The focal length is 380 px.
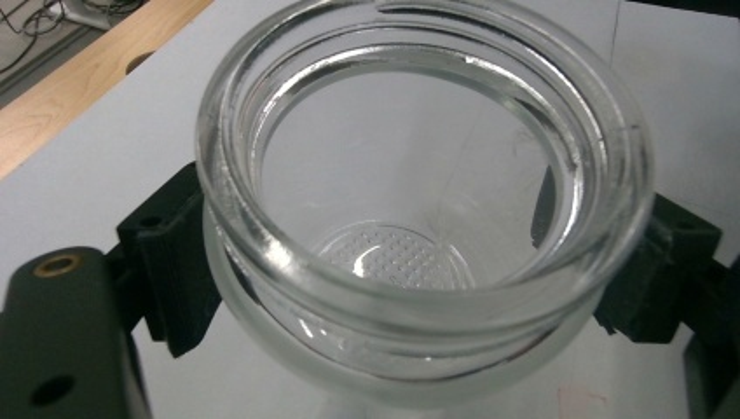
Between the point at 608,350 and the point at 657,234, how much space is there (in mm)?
166

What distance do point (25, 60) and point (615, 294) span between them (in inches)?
65.36

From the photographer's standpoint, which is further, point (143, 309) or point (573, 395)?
point (573, 395)

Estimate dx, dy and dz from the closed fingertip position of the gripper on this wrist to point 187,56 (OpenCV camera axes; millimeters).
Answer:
(-172, -135, 236)

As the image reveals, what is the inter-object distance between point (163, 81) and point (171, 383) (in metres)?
0.251

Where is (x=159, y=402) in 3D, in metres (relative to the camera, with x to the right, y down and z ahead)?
(-0.107, 0.098, 0.191)

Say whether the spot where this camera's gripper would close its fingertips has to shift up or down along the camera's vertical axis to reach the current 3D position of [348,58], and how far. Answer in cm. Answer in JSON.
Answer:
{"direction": "up", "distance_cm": 5.2}

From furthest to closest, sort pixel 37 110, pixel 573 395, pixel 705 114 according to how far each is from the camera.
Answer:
pixel 37 110
pixel 705 114
pixel 573 395

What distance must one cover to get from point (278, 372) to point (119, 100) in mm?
264

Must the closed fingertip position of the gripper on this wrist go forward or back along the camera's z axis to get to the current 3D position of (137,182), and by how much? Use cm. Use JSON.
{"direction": "forward", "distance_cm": 15.9}

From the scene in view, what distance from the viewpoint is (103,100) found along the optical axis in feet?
1.023

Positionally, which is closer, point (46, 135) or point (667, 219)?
point (667, 219)

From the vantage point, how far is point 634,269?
78 millimetres

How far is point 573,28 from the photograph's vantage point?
36.3 cm

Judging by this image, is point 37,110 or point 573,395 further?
point 37,110

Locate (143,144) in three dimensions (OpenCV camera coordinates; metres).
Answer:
(-0.172, -0.050, 0.286)

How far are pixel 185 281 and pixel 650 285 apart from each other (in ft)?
0.303

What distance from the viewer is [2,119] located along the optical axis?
12.74 inches

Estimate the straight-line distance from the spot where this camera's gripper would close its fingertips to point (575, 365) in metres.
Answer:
0.165

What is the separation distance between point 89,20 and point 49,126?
130.1 centimetres

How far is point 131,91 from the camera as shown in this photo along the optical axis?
317 mm

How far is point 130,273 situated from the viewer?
0.240 feet

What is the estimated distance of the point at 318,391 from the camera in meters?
0.194

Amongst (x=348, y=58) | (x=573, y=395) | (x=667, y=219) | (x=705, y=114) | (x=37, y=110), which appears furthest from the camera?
(x=37, y=110)

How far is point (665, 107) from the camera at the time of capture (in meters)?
0.306

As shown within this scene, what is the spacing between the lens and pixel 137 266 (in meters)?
0.074

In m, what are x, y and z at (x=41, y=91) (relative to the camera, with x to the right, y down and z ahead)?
(-0.301, -0.108, 0.344)
